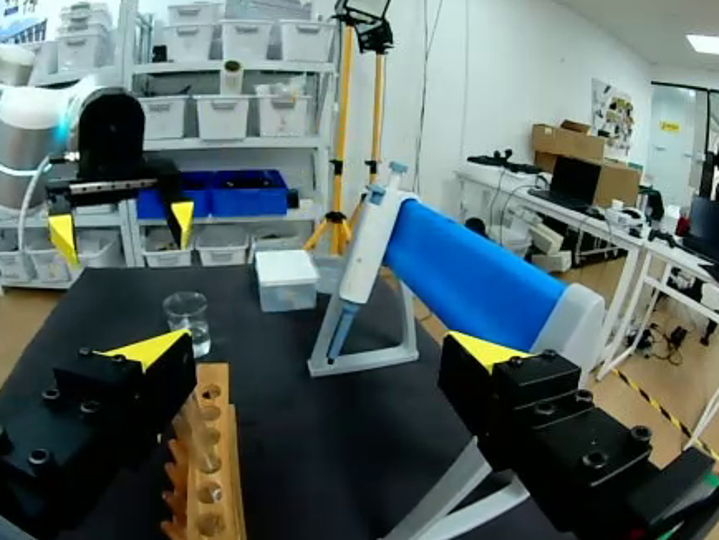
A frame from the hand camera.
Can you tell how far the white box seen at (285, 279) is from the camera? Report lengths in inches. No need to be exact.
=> 24 in
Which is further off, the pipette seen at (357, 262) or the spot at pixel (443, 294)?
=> The pipette seen at (357, 262)
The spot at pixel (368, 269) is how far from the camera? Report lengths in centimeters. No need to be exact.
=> 34 cm
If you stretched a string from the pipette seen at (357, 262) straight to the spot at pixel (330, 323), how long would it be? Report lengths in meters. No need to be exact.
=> 0.14 m
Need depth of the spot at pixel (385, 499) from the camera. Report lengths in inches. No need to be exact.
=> 12 in
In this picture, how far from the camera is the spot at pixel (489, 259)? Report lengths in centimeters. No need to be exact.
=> 22 cm
